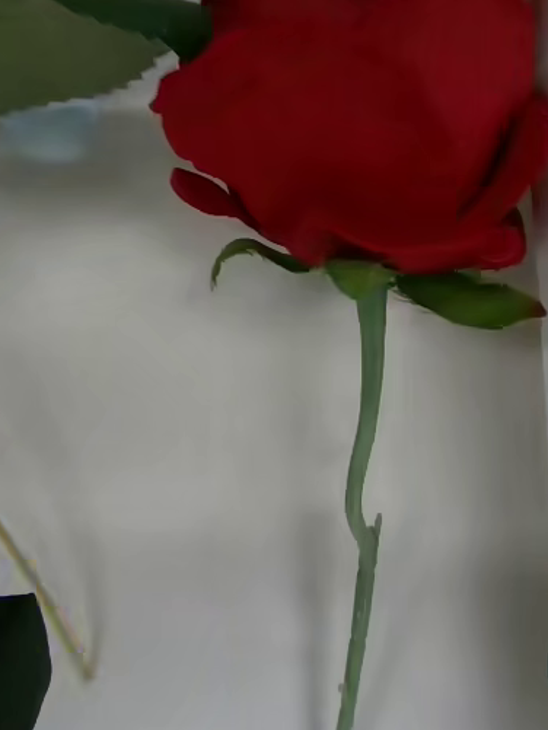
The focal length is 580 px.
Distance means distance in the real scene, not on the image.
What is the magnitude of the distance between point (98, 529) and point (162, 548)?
0.02 metres

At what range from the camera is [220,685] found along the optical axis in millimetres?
222

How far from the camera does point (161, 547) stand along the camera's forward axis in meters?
0.21

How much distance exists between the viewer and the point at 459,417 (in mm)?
177

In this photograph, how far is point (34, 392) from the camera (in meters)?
0.19

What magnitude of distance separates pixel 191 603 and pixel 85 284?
120 millimetres

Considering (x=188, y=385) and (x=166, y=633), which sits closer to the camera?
(x=188, y=385)

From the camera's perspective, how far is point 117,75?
0.16 metres

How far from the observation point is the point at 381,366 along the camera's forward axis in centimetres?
17.5

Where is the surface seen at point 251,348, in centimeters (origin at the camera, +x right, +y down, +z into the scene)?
(-0.7, -0.5, 17.9)

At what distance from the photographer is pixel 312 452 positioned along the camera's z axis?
0.19 m

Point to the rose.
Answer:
(365, 123)

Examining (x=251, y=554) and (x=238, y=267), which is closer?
(x=238, y=267)

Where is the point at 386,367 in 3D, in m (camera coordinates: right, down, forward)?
(0.034, 0.001, 0.175)

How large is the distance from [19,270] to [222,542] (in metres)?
0.11

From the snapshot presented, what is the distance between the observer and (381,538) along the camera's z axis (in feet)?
0.64

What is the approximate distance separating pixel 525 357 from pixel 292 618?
12.1cm

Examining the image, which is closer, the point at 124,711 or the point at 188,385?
the point at 188,385
